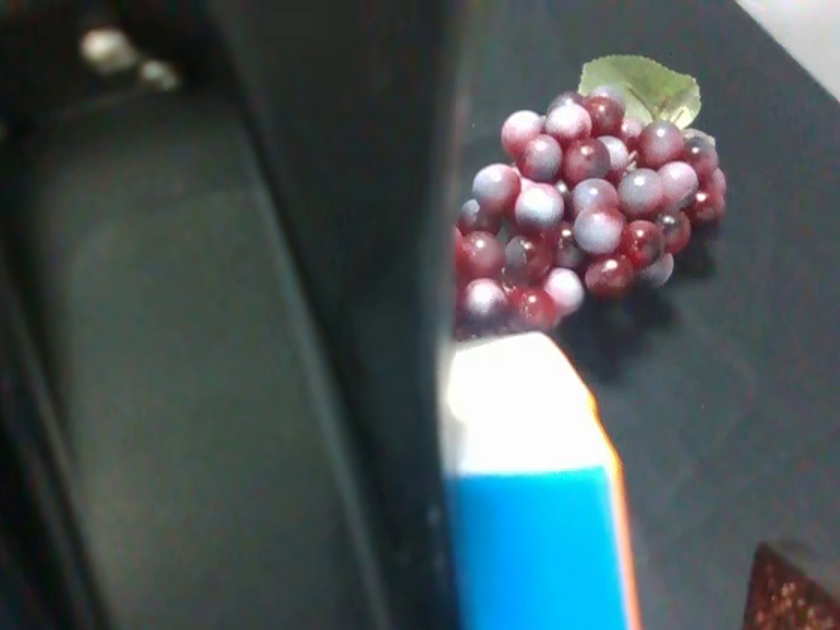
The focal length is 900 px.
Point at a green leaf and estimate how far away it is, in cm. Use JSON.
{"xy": [645, 89], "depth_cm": 37.9}
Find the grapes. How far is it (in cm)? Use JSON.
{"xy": [588, 216], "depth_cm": 32.8}
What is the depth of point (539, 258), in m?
0.339
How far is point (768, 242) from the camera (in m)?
0.396
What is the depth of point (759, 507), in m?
0.351
